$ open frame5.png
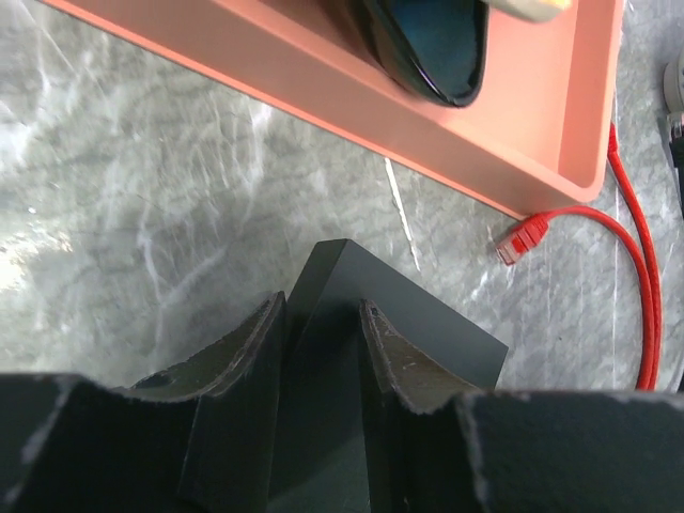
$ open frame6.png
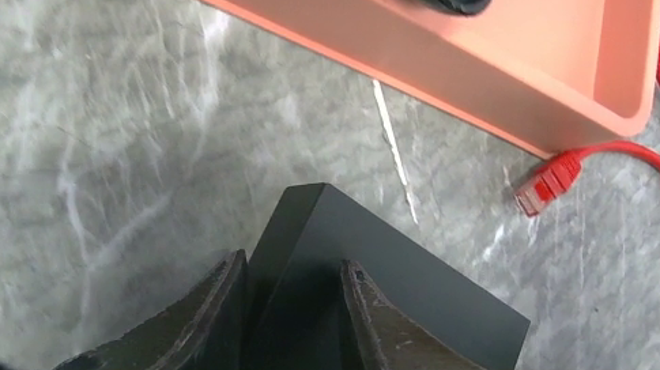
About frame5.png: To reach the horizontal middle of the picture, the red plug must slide left.
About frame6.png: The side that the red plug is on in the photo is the right.
